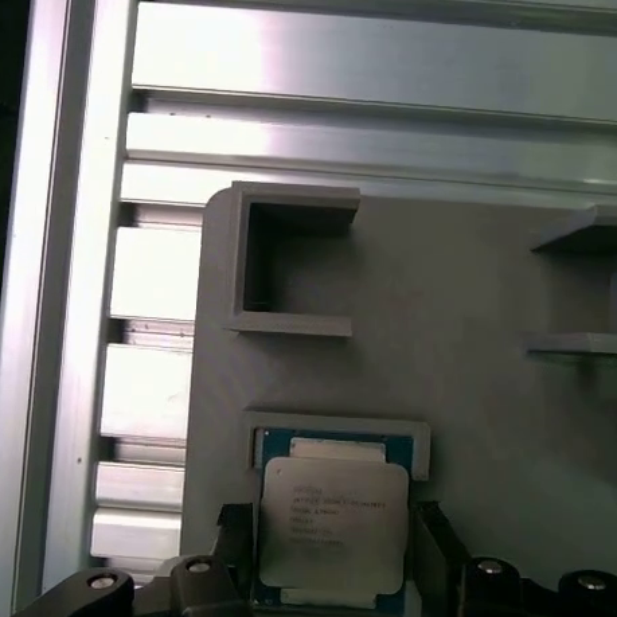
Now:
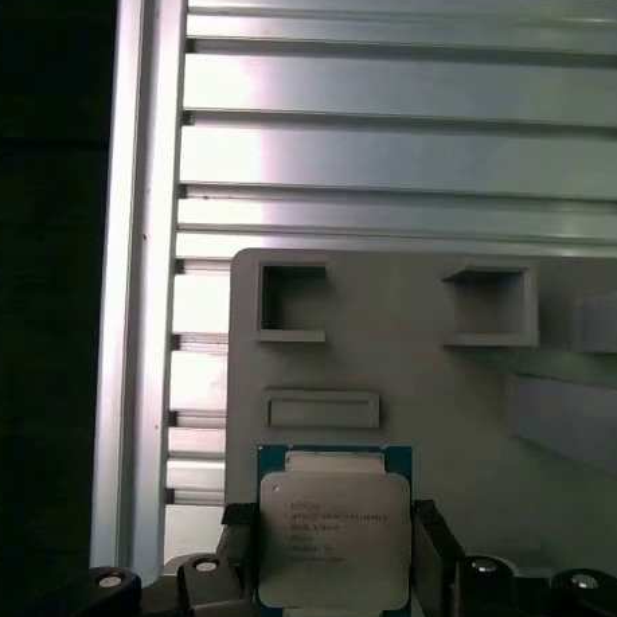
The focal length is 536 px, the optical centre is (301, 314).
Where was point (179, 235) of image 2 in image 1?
[128, 168]
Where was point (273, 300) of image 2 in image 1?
[267, 265]
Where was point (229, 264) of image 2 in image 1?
[202, 212]
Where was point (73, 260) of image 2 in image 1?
hidden
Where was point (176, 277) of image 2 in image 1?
[121, 230]
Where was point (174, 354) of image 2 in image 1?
[112, 348]
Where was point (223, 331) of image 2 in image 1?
[190, 316]
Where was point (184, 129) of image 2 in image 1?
[143, 7]
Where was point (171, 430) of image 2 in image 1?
[102, 466]
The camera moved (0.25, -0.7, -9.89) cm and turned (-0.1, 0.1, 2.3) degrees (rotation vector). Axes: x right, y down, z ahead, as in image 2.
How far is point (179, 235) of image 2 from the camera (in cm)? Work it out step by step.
Match in image 1: (128, 168)
Lens distortion: small
Corrected for the turn = (128, 168) rotated by (0.1, -0.1, -2.3) degrees = (121, 174)
Parallax in y = 174 - 235 = -61 px
Pixels from centre = 174 - 314 = -140 px
Depth = (focal length * move down - pixels from centre * move ahead) / parallax = (536 * (-0.7) - (-140) * (-9.89)) / (-61) = (-375.2 - 1384.6) / (-61) = -1759.8 / (-61) = 28.8 cm
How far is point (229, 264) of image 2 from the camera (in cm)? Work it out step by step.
Match in image 1: (202, 212)
Lens distortion: small
Corrected for the turn = (202, 212) rotated by (0.1, -0.1, -2.3) degrees = (197, 215)
Parallax in y = 215 - 264 = -49 px
Pixels from centre = 215 - 314 = -99 px
Depth = (focal length * move down - pixels from centre * move ahead) / parallax = (536 * (-0.7) - (-99) * (-9.89)) / (-49) = (-375.2 - 979.11) / (-49) = -1354.31 / (-49) = 27.6 cm
